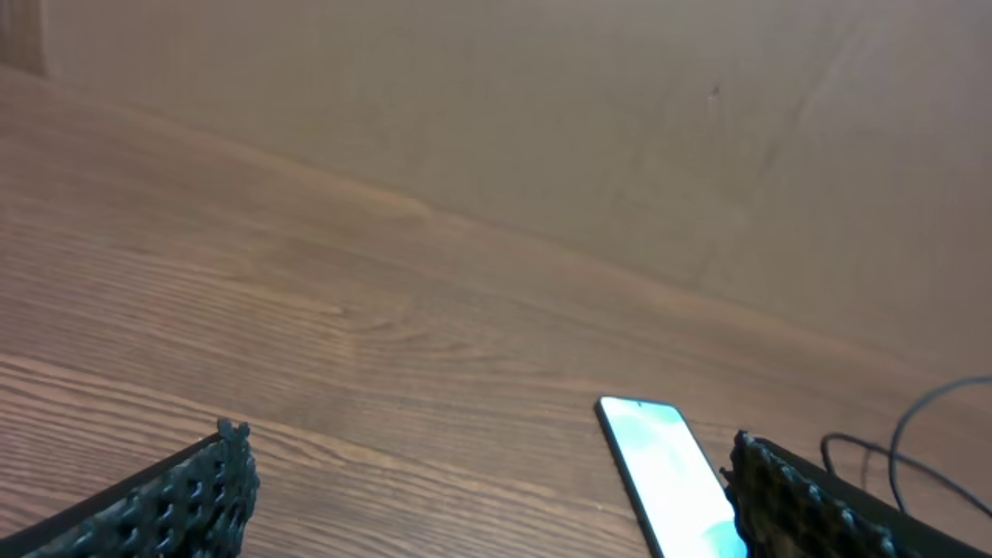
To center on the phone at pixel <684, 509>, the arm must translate right.
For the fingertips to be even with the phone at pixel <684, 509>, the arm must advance 15 cm.
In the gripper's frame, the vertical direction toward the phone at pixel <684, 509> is down.
